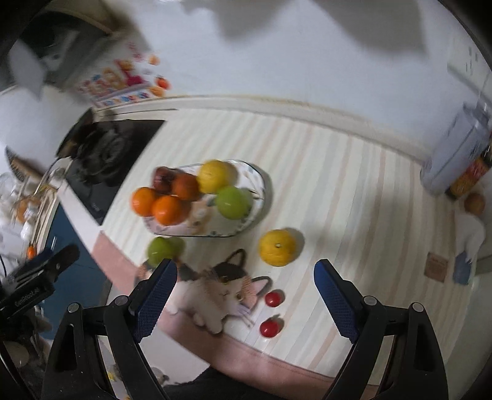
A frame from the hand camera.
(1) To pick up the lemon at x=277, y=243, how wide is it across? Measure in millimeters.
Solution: Around 57 mm
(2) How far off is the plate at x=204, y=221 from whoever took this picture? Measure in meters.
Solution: Around 0.365 m
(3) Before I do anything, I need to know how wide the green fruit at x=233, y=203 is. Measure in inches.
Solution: Around 2.4 in
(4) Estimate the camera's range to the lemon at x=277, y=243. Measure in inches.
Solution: Around 10.5 in
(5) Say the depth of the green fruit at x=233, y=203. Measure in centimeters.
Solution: Around 31.3 cm
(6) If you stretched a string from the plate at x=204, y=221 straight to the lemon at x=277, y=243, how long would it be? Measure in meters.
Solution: Around 0.161 m
